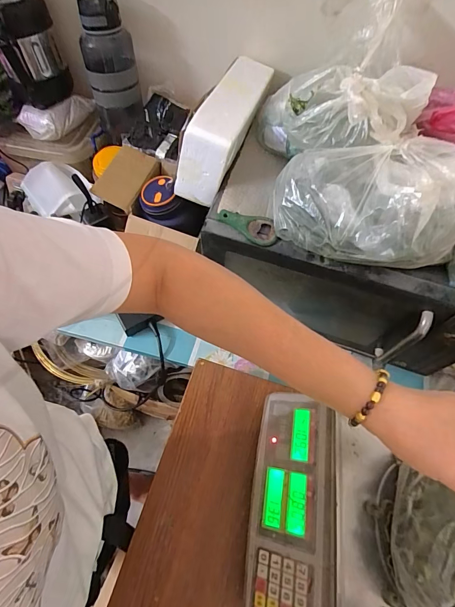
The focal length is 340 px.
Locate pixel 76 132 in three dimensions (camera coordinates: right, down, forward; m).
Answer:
(-0.342, -0.386, 0.727)

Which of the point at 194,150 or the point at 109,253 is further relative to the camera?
the point at 194,150

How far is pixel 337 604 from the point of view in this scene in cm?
37.1

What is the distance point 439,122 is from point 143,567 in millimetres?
719

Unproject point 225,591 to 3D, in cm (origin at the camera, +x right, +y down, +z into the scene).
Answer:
(-0.5, 38.3, 45.9)

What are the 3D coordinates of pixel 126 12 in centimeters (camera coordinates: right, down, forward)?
(-19.4, -55.9, 62.1)

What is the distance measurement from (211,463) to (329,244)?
0.369 metres

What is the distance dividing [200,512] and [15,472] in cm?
36.1

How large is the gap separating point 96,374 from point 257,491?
1.931 ft

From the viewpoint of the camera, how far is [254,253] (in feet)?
1.659

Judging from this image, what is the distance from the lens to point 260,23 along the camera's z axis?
2.097 feet

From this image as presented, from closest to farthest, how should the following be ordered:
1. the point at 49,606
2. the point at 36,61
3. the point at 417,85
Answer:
the point at 49,606 → the point at 417,85 → the point at 36,61

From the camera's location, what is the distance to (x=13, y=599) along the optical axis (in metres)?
0.209

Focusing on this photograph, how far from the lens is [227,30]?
0.663 m

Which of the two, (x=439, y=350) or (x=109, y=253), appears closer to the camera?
(x=109, y=253)

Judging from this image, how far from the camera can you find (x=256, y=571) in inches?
16.70

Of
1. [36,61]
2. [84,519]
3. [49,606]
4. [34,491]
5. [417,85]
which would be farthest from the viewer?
[36,61]

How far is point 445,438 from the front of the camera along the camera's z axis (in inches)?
9.62

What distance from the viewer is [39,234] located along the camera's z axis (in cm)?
22.5

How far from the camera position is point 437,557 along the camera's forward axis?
1.027ft

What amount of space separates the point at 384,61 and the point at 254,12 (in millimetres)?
306

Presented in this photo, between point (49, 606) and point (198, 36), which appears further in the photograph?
point (198, 36)

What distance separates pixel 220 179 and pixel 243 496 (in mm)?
478
